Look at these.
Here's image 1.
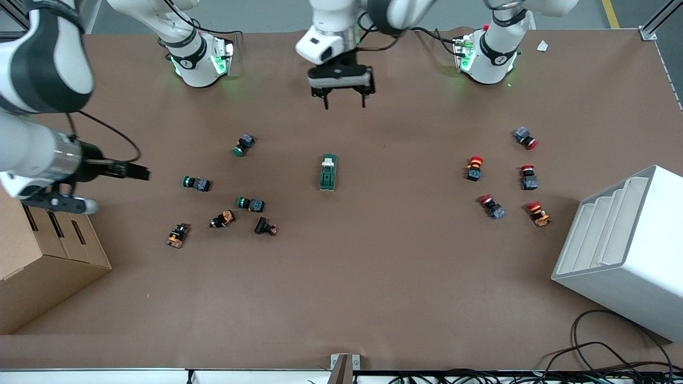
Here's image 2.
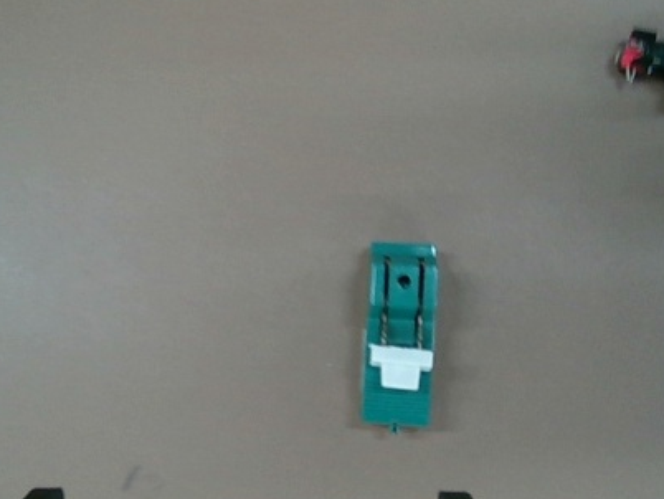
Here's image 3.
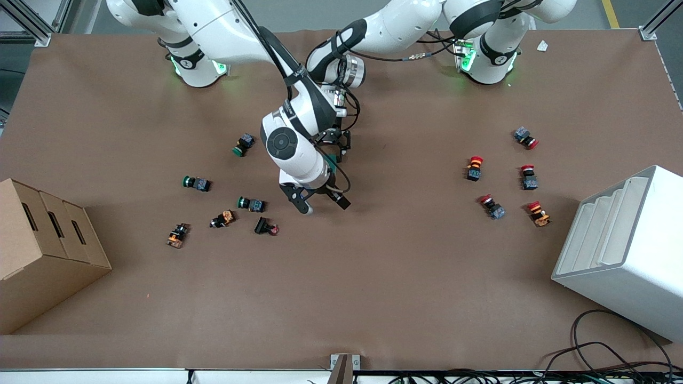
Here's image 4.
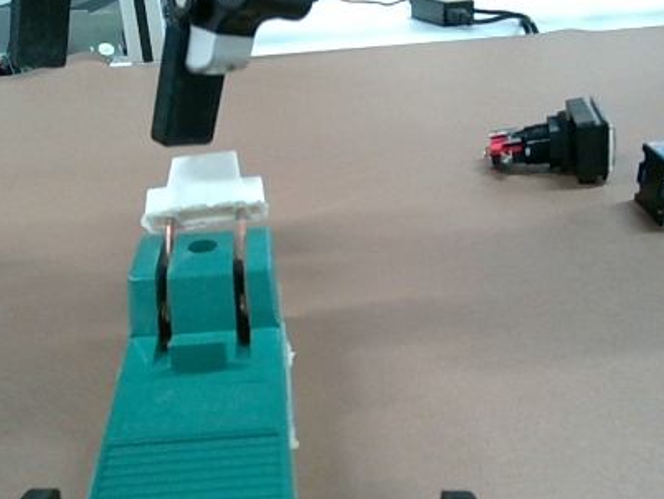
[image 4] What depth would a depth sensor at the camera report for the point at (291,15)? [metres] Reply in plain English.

Looking through the camera, the point at (291,15) is about 0.19 metres away.

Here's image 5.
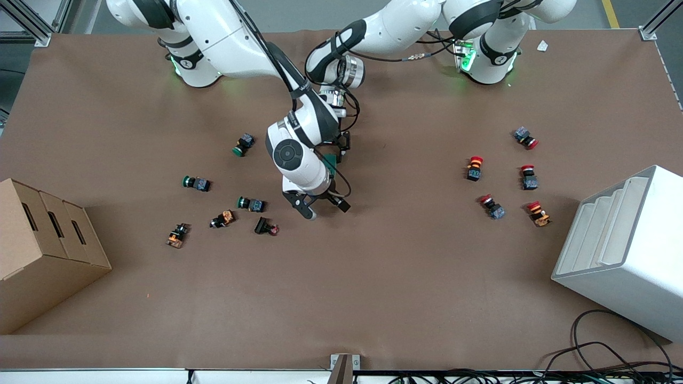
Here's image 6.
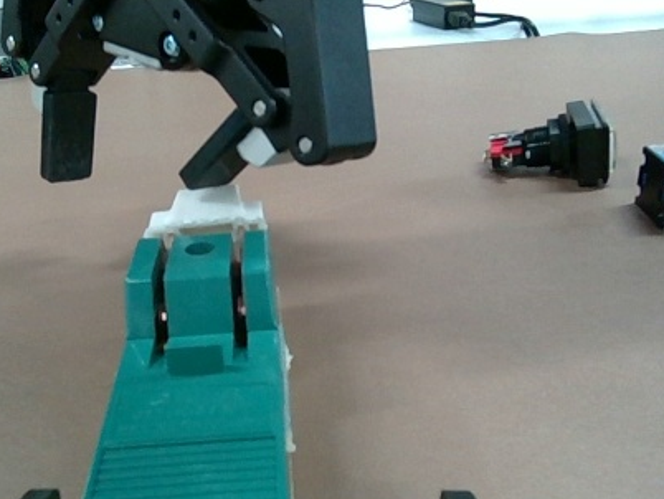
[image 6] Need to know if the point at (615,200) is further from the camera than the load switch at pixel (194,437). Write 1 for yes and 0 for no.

1

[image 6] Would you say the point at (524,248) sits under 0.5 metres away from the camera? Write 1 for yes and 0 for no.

1

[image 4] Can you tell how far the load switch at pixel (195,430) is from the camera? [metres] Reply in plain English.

Measured from the camera, the load switch at pixel (195,430) is 0.14 metres away.

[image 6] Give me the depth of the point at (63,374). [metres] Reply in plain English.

The distance between the lens and the point at (63,374) is 0.21 metres.

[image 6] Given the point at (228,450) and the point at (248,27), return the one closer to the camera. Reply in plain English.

Checking the point at (228,450) against the point at (248,27), the one with less depth is the point at (228,450).

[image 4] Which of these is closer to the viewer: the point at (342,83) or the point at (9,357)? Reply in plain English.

For the point at (342,83) versus the point at (9,357), closer to the camera is the point at (9,357).

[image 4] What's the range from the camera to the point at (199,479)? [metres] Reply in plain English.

The estimated depth of the point at (199,479) from the camera is 0.13 metres.

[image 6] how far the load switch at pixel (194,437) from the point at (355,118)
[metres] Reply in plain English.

A straight line from the load switch at pixel (194,437) to the point at (355,118) would be 0.10 metres long.

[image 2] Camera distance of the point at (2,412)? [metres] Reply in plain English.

The camera's distance to the point at (2,412) comes out to 0.44 metres.

